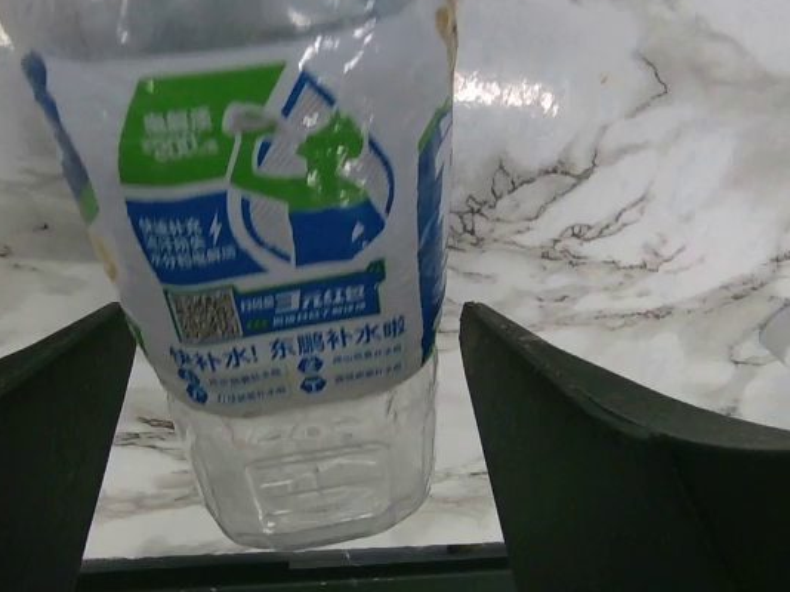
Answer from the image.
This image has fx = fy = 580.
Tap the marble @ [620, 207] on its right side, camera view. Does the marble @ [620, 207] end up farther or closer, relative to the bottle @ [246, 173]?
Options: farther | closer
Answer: closer
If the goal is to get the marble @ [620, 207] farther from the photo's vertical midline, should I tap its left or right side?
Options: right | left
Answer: left
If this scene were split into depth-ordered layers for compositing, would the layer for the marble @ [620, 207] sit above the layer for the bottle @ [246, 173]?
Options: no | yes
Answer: no
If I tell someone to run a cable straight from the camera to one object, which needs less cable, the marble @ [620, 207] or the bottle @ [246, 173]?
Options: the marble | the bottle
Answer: the bottle
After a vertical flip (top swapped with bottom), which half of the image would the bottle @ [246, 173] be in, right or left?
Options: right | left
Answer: left
